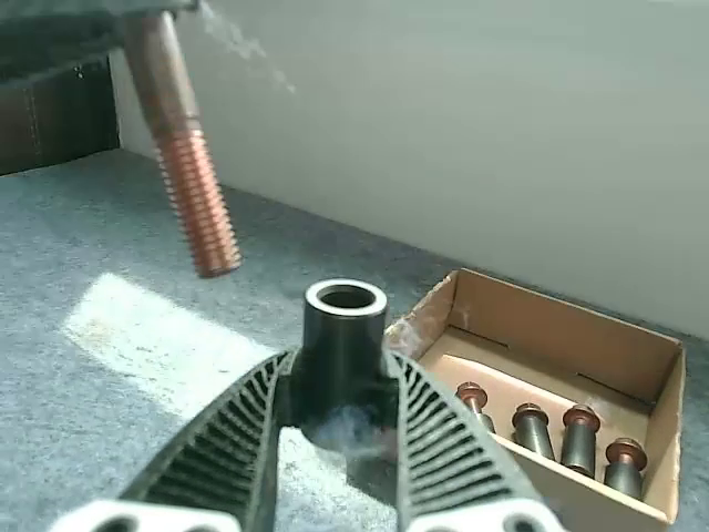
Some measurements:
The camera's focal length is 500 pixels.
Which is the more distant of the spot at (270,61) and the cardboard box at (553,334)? spot at (270,61)
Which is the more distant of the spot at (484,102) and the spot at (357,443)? spot at (484,102)
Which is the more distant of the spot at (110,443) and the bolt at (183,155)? spot at (110,443)
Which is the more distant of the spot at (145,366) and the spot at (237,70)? spot at (237,70)
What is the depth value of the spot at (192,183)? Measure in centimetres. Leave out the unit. 9.9
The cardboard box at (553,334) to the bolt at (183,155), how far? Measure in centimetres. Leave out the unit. 31.5
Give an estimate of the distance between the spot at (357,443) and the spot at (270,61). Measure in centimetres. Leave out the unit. 51.1
